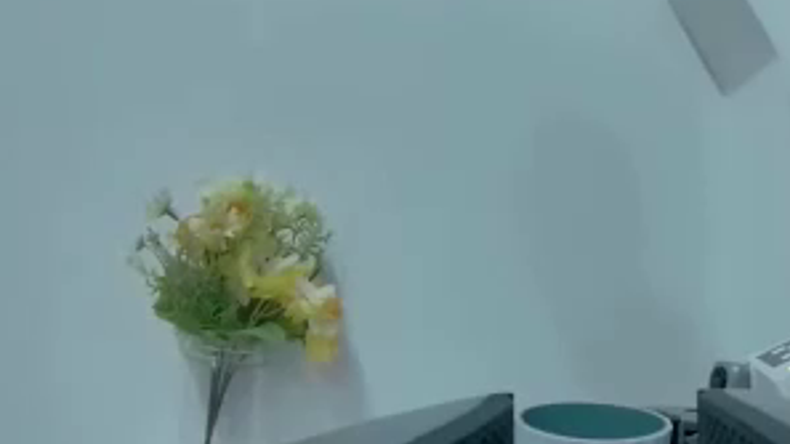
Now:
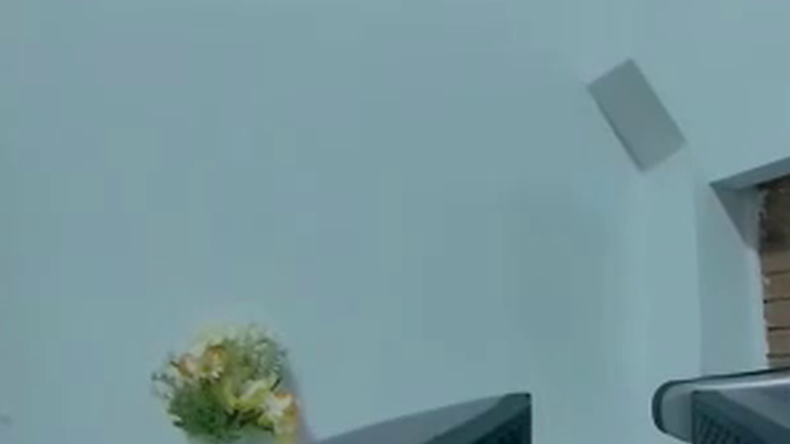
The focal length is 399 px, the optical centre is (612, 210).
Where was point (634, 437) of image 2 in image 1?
hidden
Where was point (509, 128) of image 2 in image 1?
[592, 24]
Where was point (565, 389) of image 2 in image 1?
[655, 319]
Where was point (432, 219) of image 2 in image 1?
[513, 103]
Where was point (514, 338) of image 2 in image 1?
[603, 253]
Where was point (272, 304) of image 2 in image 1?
[315, 179]
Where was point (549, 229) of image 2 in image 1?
[637, 136]
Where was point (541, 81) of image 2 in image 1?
out of view
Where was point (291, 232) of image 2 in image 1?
[346, 96]
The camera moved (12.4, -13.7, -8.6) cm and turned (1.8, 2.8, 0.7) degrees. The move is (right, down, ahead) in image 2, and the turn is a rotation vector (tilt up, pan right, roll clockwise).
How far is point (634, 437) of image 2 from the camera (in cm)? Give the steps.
Same point in image 1: hidden, so can't triangulate
Depth by eye ≈ 74.8 cm
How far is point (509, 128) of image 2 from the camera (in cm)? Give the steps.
Same point in image 1: (592, 24)
Lens distortion: too large to triangulate
Depth by eye ≈ 71.9 cm
